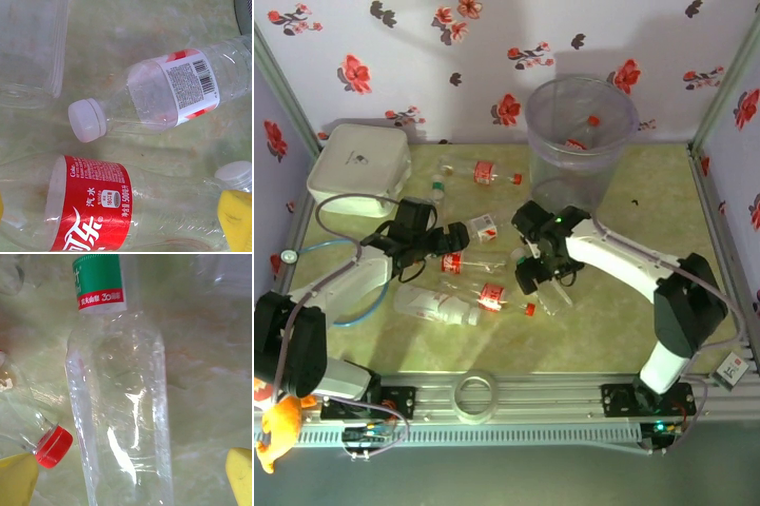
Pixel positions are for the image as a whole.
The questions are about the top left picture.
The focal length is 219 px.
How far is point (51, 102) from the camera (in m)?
0.191
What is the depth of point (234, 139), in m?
0.268
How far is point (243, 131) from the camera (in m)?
0.276
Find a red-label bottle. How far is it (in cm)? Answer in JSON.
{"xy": [91, 204], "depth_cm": 13.2}
